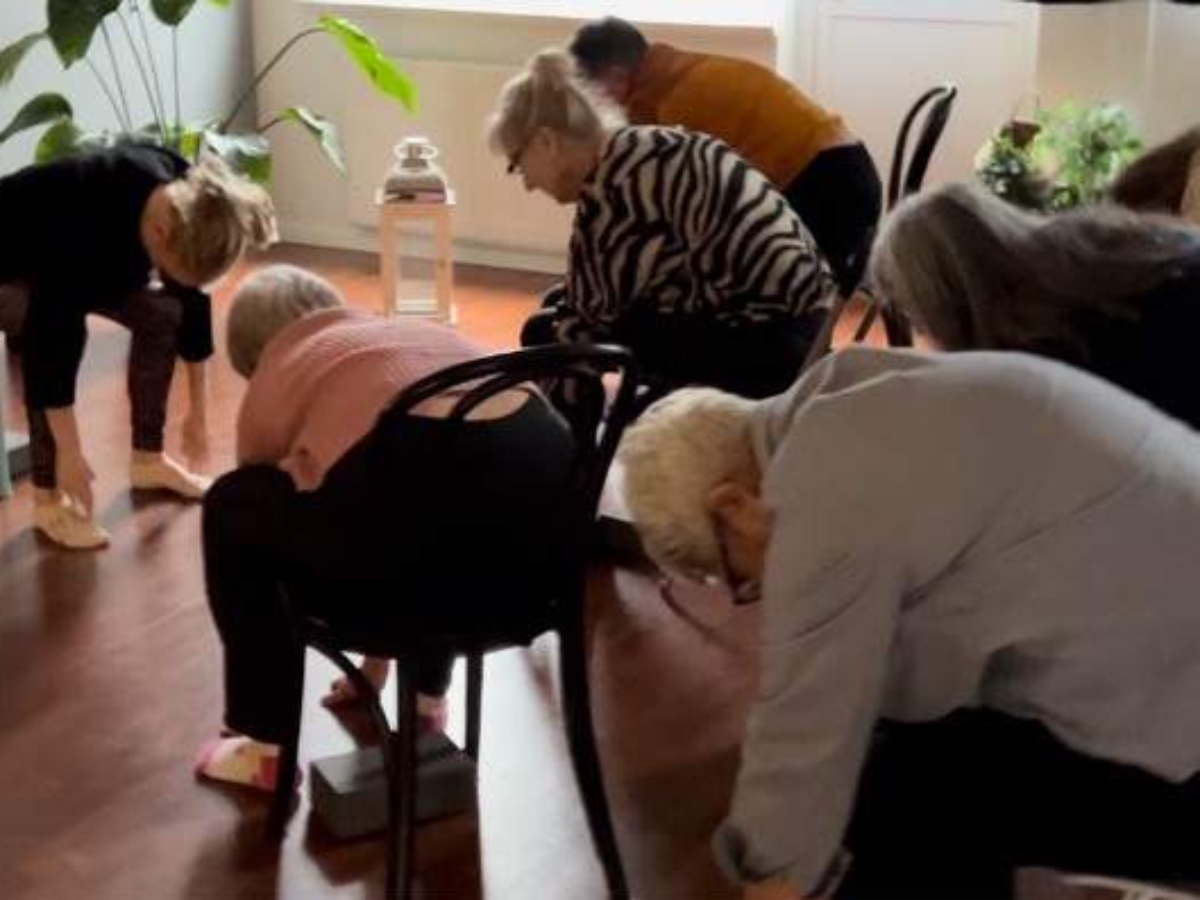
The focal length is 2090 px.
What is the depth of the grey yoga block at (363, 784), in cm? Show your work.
Edge pixels: (310, 802), (476, 763)
Real size ~ 23.4 cm
Apparent size = sqrt((476 - 310)**2 + (802 - 763)**2) = 171 px
Distance = focal length * real size / apparent size = 2090 * 23.4 / 171 = 286.0 cm
